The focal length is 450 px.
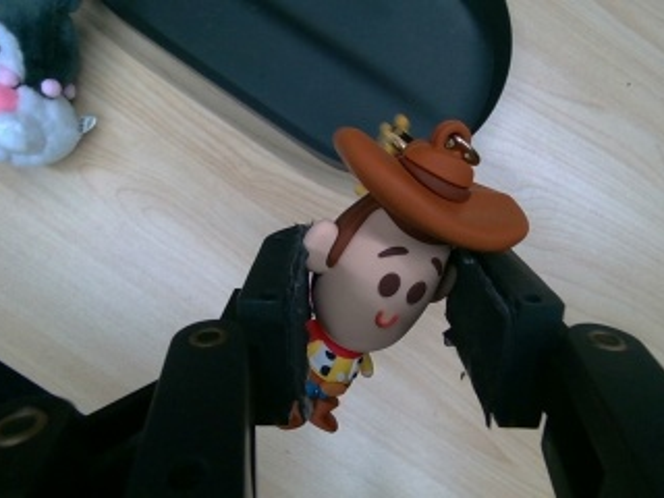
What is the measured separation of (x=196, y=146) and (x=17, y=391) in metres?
0.210

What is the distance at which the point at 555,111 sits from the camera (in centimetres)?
29.6

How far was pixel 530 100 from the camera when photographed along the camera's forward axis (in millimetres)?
296

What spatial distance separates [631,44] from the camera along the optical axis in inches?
11.58

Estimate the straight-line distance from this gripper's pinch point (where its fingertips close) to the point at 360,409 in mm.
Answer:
216

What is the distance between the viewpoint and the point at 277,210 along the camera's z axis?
300 mm

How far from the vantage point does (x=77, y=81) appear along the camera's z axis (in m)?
0.301

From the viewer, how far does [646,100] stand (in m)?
0.295

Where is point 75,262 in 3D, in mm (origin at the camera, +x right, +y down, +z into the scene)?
(-171, 9, 304)

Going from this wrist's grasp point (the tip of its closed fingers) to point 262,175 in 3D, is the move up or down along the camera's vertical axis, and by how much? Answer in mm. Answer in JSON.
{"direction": "up", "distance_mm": 55}

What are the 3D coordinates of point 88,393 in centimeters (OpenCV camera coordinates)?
(-16.3, 9.7, 30.5)

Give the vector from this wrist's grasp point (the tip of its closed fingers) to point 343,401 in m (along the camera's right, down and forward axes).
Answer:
(-0.004, 0.096, 0.190)

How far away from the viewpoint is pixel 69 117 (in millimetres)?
278

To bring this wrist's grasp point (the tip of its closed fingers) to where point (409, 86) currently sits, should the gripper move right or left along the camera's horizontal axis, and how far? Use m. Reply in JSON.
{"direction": "right", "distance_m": 0.040}

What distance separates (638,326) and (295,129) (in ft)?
0.873

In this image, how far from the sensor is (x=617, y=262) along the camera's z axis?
298 millimetres

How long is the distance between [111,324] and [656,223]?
0.373 meters

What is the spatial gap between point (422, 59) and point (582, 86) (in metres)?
0.109

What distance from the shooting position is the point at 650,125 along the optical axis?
0.295 metres

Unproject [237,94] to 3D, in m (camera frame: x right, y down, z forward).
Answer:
(-0.062, -0.102, 0.298)

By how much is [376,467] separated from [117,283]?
0.214 metres

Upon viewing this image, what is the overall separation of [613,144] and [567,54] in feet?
0.220
